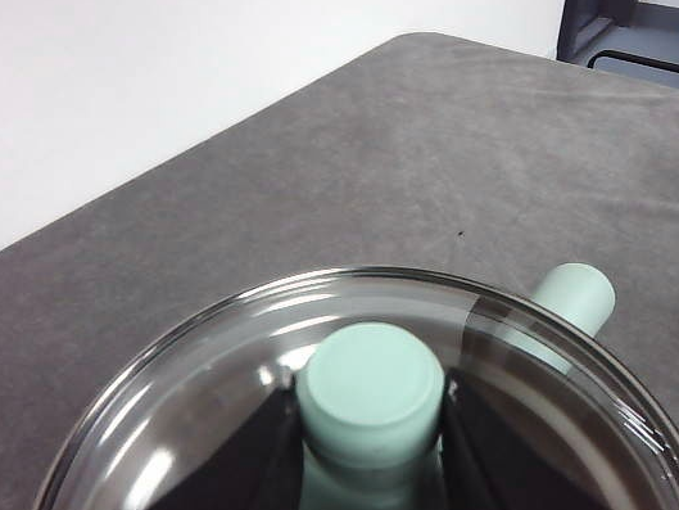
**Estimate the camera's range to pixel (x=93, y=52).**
484 mm

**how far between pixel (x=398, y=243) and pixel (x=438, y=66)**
356 mm

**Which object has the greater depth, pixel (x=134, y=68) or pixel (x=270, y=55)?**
pixel (x=270, y=55)

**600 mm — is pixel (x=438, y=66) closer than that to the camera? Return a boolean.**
false

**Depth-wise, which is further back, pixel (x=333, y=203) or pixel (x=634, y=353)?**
pixel (x=333, y=203)

